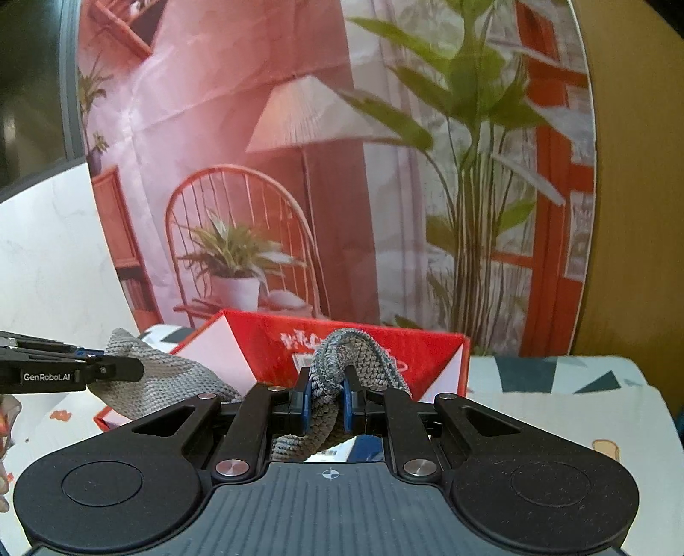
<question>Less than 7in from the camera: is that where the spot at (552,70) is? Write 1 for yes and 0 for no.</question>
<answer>0</answer>
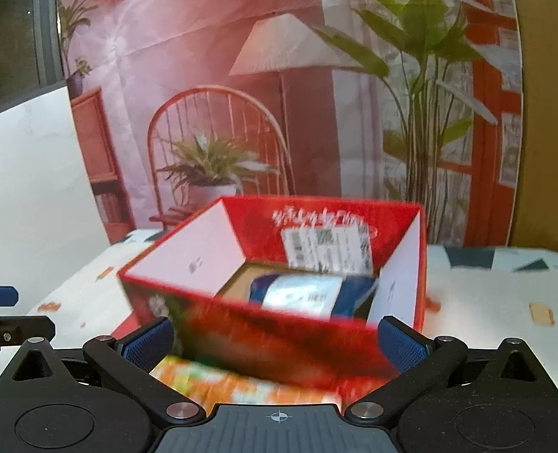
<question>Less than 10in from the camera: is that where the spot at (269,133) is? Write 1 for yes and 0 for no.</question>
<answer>0</answer>
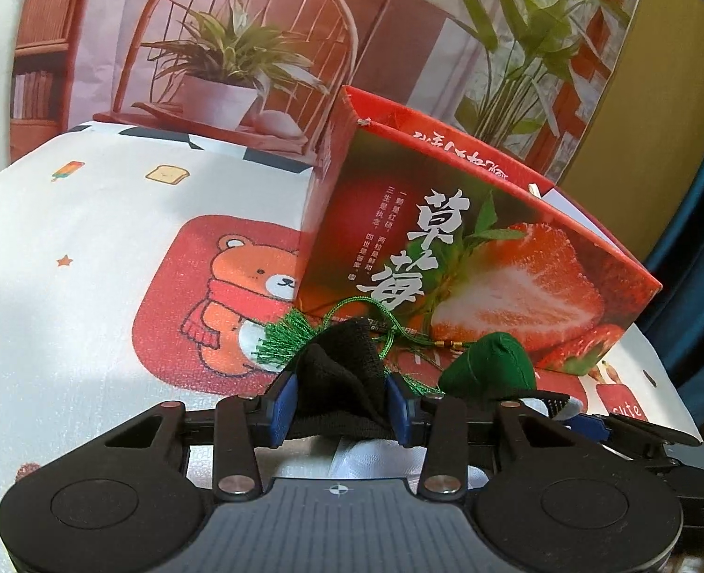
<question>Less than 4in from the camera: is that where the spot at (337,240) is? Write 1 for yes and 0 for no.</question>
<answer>0</answer>
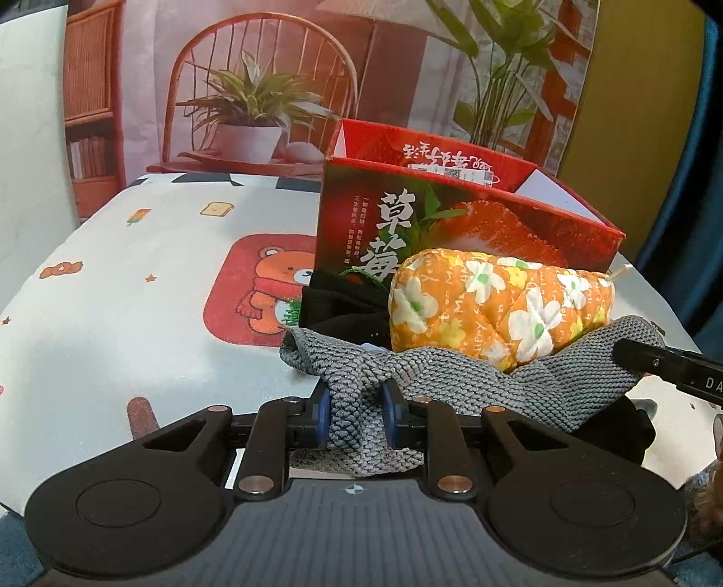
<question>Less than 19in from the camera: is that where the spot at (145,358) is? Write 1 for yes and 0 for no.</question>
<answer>1</answer>
